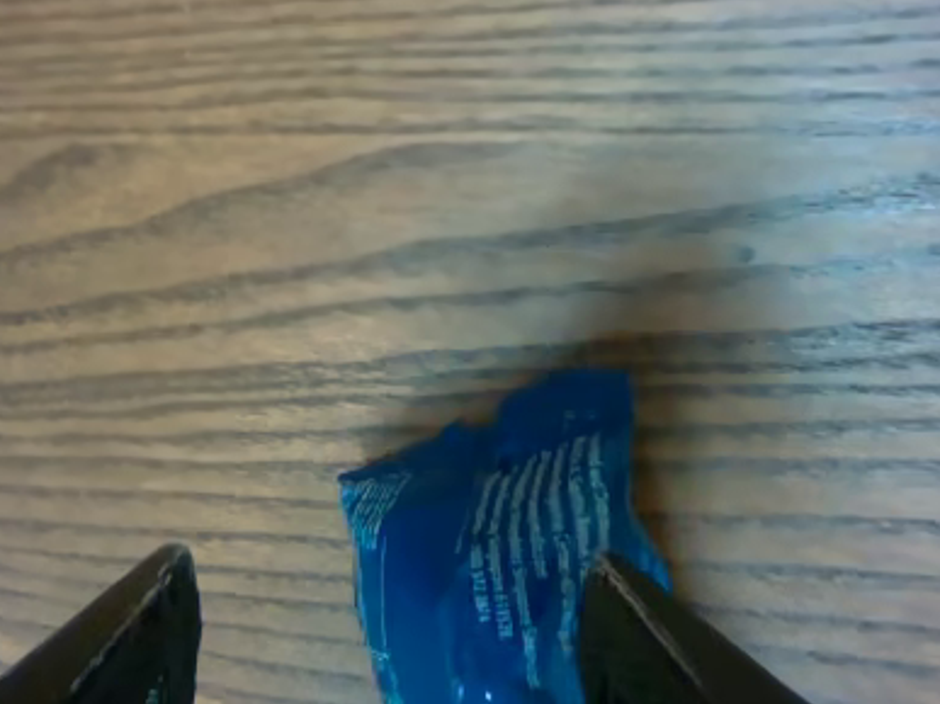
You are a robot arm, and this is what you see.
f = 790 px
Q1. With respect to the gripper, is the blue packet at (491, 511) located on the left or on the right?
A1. Right

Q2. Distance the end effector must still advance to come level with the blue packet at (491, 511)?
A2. 2.6 centimeters

